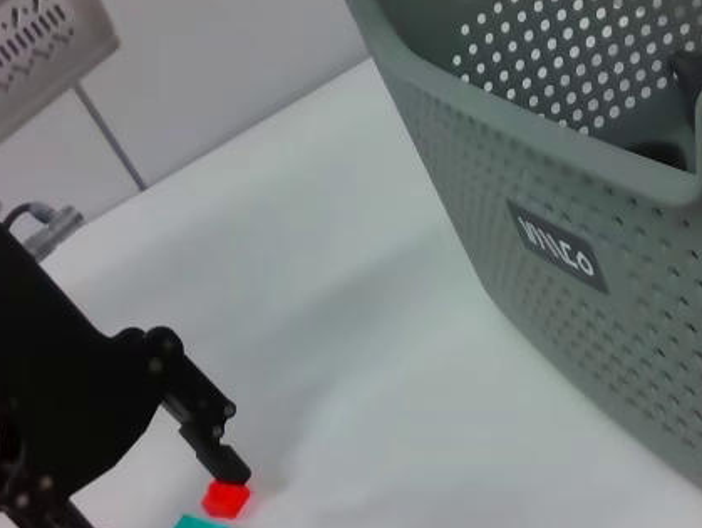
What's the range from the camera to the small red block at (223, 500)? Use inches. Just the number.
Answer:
17.7
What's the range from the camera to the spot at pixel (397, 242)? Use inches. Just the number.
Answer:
23.0
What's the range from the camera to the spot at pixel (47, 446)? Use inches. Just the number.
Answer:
14.1
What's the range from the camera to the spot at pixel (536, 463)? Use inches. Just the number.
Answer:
15.6
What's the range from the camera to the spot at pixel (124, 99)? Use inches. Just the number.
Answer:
31.2
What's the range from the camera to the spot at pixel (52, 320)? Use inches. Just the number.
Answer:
14.1
